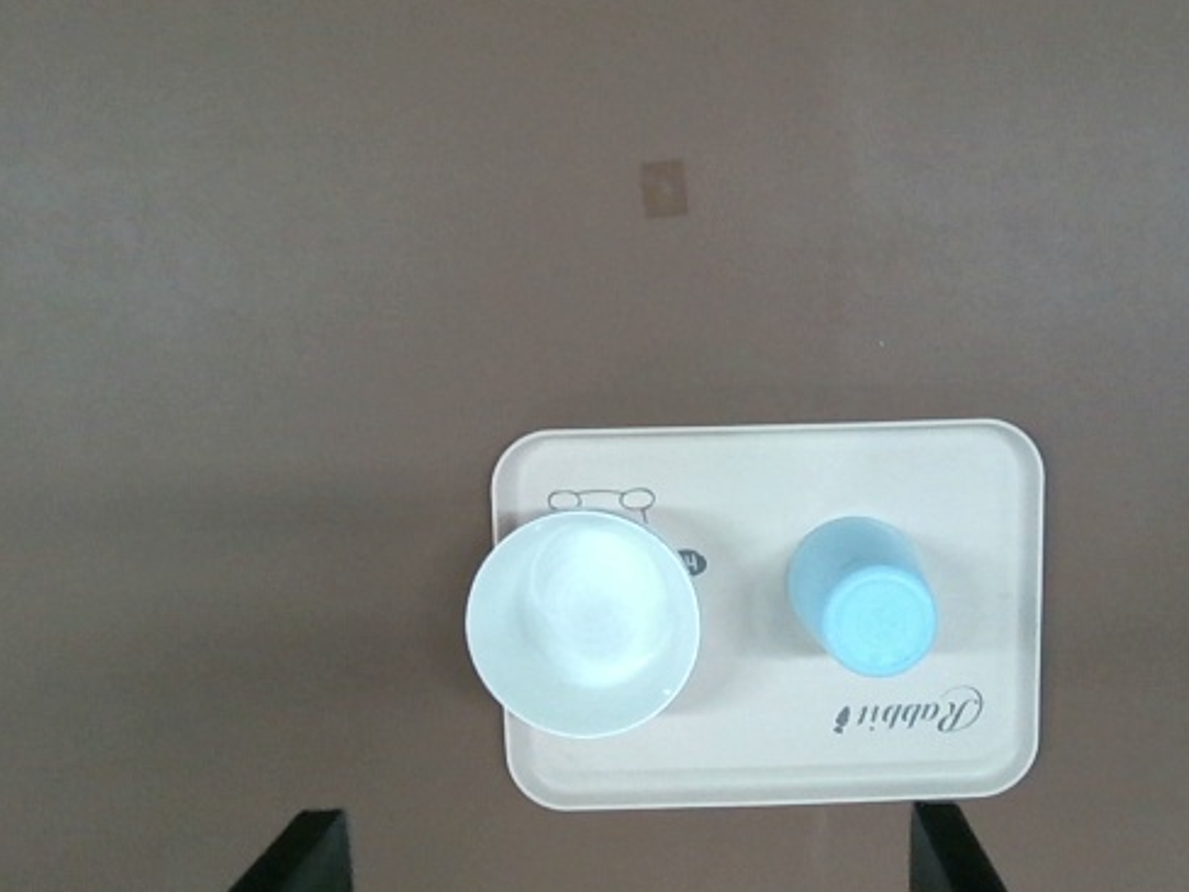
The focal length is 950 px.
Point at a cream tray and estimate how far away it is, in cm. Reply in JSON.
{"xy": [758, 478], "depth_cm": 53.0}
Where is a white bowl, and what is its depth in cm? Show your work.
Location: (583, 625)
Edges: (466, 626), (698, 626)
Size in pixels = 698 − 466 = 232 px
Real size ≈ 11.9 cm
Distance from the camera = focal length × real size ÷ size in pixels = 950 × 11.9 ÷ 232 = 48.7 cm
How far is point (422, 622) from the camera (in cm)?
53.9
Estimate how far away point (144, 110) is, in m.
0.501
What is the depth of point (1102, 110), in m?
0.506
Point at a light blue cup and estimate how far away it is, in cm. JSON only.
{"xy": [863, 593], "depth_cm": 45.3}
